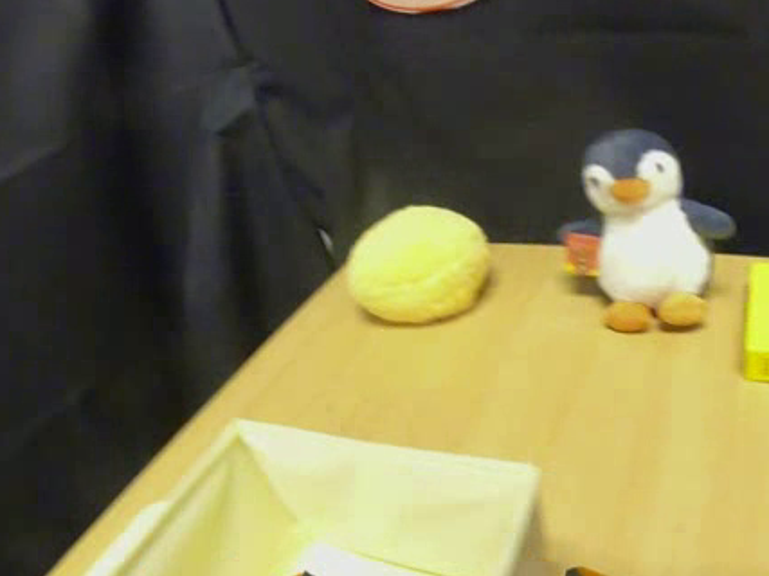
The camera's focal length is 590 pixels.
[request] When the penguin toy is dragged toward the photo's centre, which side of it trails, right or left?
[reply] right
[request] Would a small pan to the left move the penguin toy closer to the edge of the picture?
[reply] yes
